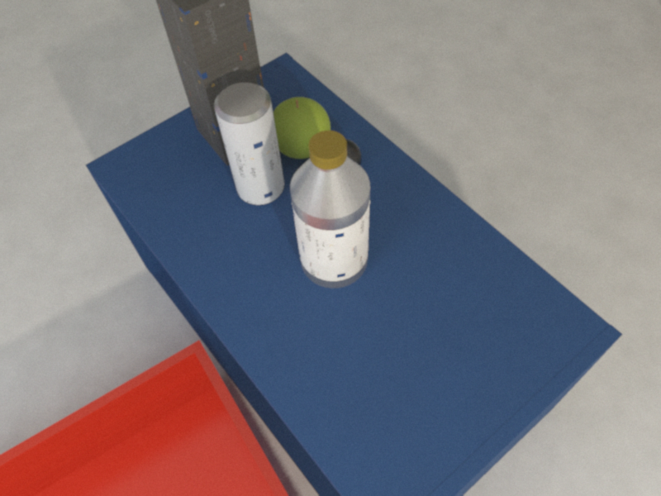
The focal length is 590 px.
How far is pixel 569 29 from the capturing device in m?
1.147

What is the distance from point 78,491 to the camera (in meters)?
0.724

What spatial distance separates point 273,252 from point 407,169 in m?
0.183

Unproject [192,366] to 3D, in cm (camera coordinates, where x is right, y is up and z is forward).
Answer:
(-16.5, -14.2, 71.2)

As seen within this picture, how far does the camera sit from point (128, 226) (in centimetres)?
78.9

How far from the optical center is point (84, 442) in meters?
0.697

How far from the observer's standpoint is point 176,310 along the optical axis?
0.853 meters

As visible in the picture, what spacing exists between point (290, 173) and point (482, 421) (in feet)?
1.101

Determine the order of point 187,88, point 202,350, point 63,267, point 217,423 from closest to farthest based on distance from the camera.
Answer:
point 187,88 → point 202,350 → point 217,423 → point 63,267

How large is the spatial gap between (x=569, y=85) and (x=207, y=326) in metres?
0.762

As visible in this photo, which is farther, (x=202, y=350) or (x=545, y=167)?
(x=545, y=167)

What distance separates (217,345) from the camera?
0.807 metres

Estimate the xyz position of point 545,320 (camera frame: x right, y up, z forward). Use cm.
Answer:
(20.7, -6.9, 56.9)

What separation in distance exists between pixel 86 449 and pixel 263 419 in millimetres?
214

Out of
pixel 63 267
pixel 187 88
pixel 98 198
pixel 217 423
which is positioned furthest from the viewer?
pixel 98 198

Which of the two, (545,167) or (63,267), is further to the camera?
(545,167)

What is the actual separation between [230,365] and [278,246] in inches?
9.59

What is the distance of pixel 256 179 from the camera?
612 mm

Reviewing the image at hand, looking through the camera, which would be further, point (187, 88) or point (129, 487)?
point (129, 487)

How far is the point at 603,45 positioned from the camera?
44.04 inches

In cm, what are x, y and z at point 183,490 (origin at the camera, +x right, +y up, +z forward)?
(-17.9, -29.4, 72.0)

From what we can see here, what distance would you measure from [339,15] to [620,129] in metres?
0.575

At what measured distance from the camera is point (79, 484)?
0.728m
